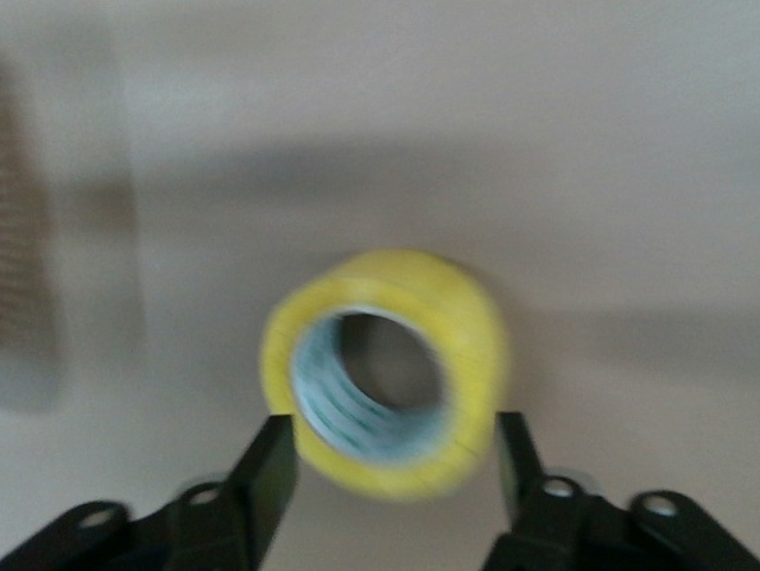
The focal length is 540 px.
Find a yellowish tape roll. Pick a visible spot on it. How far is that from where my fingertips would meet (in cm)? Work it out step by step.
Where the fingertips would meet: pixel (397, 434), depth ≈ 16.4 cm
Yellowish tape roll: pixel (384, 453), depth ≈ 25.5 cm
Forward = object depth − fingertip depth = 25.5 − 16.4 = 9.1 cm
Right of the fingertips ≈ -1.2 cm
Down from the fingertips ≈ 4.2 cm
Straight-line distance = √(forward² + right² + down²) = √(9.1² + (-1.2)² + 4.2²) = 10.1 cm
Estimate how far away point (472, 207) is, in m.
0.26
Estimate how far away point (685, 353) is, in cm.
24.7
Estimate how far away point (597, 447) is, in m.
0.27
